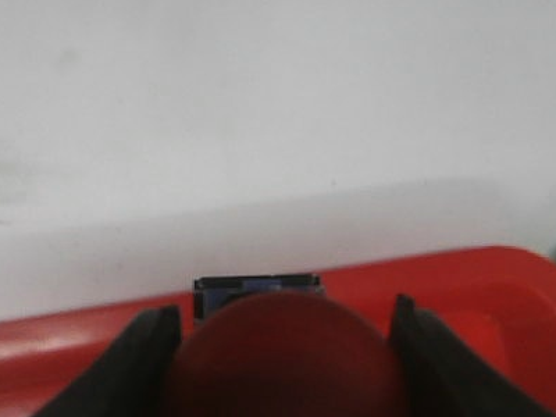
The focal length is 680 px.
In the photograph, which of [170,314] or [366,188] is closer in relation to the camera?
[170,314]

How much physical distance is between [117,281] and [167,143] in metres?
0.06

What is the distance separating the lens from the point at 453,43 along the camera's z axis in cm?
29.7

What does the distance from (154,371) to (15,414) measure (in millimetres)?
157

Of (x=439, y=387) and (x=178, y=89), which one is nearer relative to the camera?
(x=439, y=387)

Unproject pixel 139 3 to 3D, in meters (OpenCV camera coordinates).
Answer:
(-0.056, -0.083, 0.276)

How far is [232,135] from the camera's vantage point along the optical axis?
10.76 inches

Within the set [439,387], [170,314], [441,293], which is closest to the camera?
[439,387]

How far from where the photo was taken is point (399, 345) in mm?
112

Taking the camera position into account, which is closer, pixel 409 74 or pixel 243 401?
pixel 243 401

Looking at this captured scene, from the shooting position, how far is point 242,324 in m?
0.10

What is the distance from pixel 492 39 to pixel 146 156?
0.16m

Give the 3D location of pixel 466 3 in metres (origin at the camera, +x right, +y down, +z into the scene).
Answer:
(0.084, -0.091, 0.302)

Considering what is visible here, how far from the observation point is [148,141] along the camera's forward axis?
0.876 ft

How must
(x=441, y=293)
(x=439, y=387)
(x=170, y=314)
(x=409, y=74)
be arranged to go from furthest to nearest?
(x=409, y=74) > (x=441, y=293) > (x=170, y=314) > (x=439, y=387)

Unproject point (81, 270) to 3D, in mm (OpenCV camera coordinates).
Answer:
(-73, 23, 253)

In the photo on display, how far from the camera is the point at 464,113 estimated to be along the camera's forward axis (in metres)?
0.29

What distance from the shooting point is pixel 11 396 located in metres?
0.24

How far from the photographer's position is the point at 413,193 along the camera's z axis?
11.08 inches

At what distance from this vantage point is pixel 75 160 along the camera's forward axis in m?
0.26

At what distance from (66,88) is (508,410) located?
22.3 centimetres

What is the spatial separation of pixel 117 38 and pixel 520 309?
7.47 inches

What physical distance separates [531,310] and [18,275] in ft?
0.63
